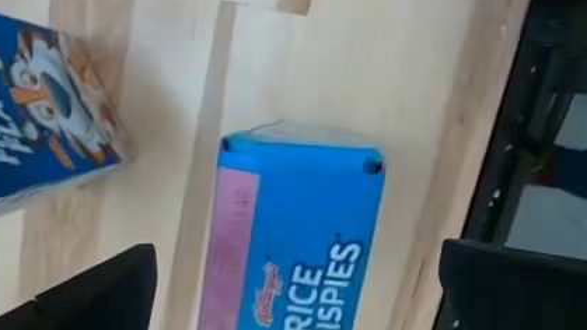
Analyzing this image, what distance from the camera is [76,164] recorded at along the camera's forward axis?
17.8cm

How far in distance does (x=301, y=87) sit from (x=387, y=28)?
0.049 meters

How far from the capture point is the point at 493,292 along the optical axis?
0.288ft

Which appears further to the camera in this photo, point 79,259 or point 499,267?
point 79,259

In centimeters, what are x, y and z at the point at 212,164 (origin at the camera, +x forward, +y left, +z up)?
(23.4, 4.3, 0.0)

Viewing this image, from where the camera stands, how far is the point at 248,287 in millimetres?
113

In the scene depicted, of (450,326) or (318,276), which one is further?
(450,326)

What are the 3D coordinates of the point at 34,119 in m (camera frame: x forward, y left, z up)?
(0.164, 0.098, 0.017)

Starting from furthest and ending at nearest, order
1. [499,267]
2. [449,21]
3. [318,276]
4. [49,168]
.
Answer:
[449,21], [49,168], [318,276], [499,267]

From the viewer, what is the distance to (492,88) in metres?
0.225

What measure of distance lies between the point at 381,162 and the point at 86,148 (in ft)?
0.452

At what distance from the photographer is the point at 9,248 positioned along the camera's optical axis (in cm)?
24.6

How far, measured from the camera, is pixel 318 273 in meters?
0.111

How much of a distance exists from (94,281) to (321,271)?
0.053m

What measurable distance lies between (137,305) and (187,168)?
14.8 centimetres

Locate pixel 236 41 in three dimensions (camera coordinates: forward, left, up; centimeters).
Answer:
(22.6, 2.9, 6.1)

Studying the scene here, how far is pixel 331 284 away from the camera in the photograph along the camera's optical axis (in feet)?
0.364

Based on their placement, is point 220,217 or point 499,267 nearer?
point 499,267

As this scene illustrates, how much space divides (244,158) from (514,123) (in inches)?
6.56

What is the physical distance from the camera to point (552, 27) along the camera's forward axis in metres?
0.217

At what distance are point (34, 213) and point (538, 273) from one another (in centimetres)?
24.9

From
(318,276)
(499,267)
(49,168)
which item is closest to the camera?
(499,267)

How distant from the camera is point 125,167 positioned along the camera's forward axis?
0.773 ft
